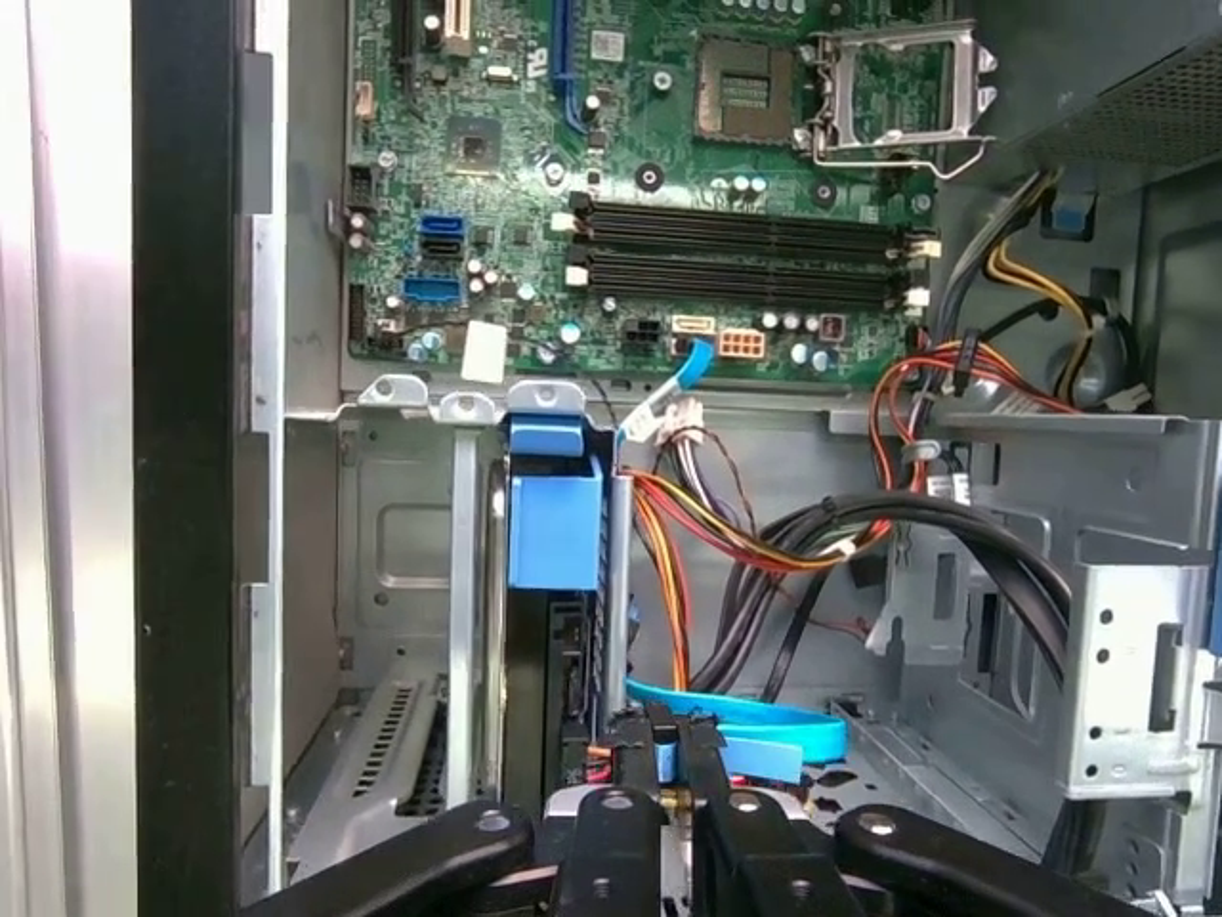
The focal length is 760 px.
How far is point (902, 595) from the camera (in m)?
0.29
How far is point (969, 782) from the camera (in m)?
0.29
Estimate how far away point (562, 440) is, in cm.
17.0
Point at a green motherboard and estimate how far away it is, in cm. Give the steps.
Position in the image: (583, 176)
Edges: (349, 176), (933, 195)
Size in the image = √((933 − 349)² + (195 − 176)²) = 584 px
True size ≈ 24.5 cm
Distance from the camera = focal length × true size / size in the image = 760 × 24.5 / 584 = 31.9 cm
